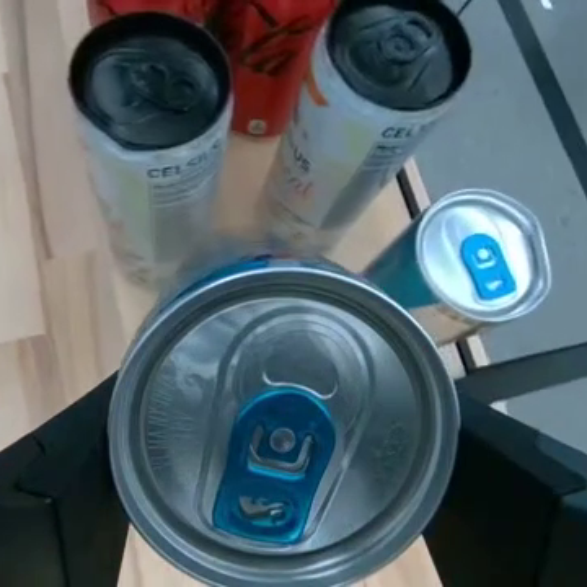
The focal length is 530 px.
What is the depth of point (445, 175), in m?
1.391
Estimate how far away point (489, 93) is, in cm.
147.2
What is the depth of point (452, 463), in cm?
7.7
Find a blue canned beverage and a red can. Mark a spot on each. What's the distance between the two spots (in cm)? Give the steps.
Blue canned beverage: pixel (463, 268), depth ≈ 19.0 cm
Red can: pixel (268, 30), depth ≈ 25.2 cm
Offset in the image plane ≈ 13.4 cm
Depth offset = 25.2 - 19.0 = 6.2 cm
Total distance = √(offset in the image plane² + depth offset²) = √(13.4² + 6.2²) = 14.8 cm
